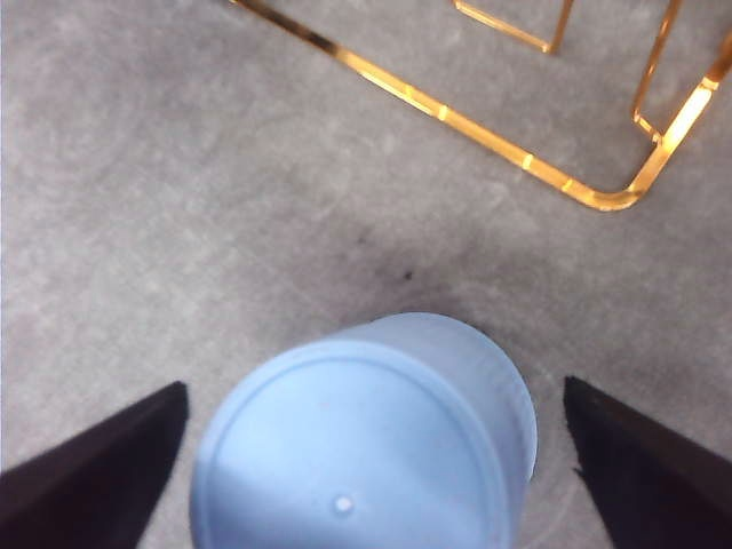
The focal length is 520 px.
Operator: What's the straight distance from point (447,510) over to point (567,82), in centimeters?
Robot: Approx. 17.0 centimeters
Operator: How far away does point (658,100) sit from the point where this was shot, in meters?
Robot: Approx. 0.190 meters
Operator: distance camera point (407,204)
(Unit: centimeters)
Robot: Approx. 20.3 centimeters
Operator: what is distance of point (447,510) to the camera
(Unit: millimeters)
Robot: Approx. 84 millimeters
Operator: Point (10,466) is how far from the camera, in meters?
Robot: Approx. 0.220 meters
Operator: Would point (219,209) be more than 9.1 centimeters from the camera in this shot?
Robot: Yep
